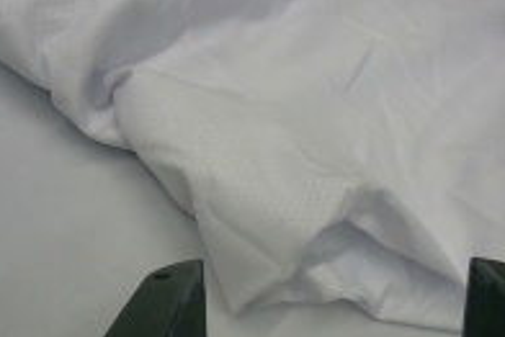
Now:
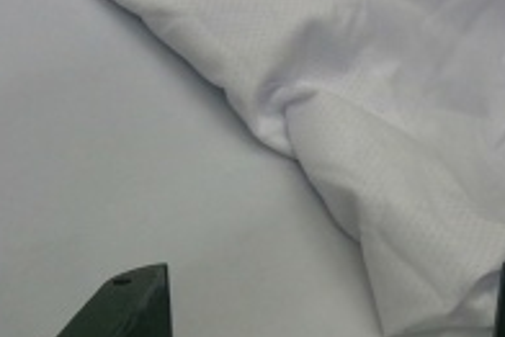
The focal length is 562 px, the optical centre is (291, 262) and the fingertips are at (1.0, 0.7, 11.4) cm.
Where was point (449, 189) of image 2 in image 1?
[281, 149]
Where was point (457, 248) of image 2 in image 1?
[288, 211]
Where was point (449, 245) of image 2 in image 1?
[279, 209]
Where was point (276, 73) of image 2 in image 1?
[101, 63]
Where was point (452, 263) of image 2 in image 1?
[284, 227]
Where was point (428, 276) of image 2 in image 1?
[262, 244]
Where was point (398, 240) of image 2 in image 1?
[227, 212]
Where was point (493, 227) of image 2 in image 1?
[325, 183]
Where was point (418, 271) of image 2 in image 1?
[251, 241]
